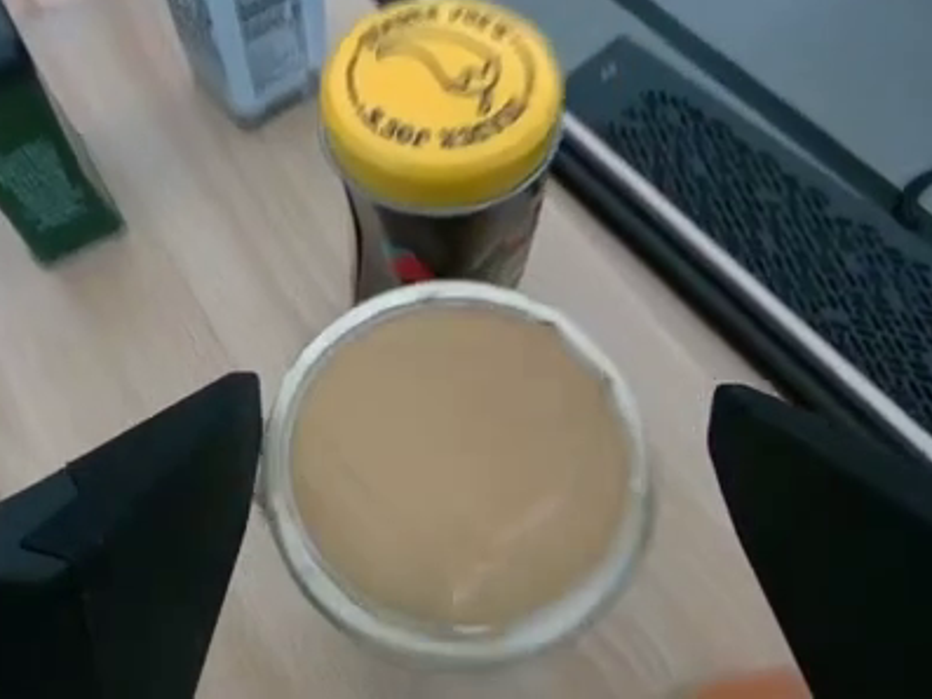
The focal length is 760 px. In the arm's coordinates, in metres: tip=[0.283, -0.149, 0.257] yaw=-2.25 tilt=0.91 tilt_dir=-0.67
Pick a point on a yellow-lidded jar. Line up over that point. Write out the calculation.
Yellow-lidded jar: pixel (440, 99)
Spot straight below the gripper: (450, 633)
Offset right in the image ≈ -0.007 m
Offset up in the image ≈ 0.064 m
Image right, in the arm's axes = (cos(yaw), sin(yaw)) = (cos(-2.25), sin(-2.25)) = (-0.628, -0.778)
Image up, in the arm's axes = (-sin(yaw), cos(yaw)) = (0.778, -0.628)
Move = offset right × image right + offset up × image up = -0.007 × (-0.628, -0.778) + 0.064 × (0.778, -0.628) = (0.054, -0.035) m
Target = tip + move = (0.283, -0.149) + (0.054, -0.035) = (0.337, -0.184) m
Length of the move = √(0.054² + (-0.035)²) = 0.064 m
Lined up already (within 0.02 m)? 0.064 ≥ 0.02, so no
